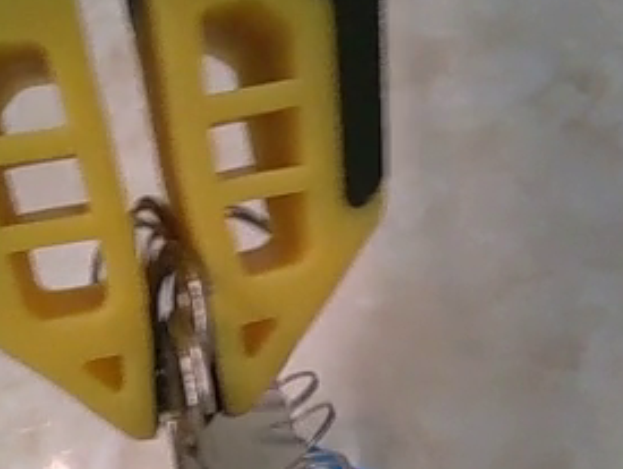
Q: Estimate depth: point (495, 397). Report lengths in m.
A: 0.23
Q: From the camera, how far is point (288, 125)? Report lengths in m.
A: 0.11
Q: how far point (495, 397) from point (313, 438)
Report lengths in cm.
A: 5
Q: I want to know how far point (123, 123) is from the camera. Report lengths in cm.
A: 32
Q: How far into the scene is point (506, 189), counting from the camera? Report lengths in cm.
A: 28
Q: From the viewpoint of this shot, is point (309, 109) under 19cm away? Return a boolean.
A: true
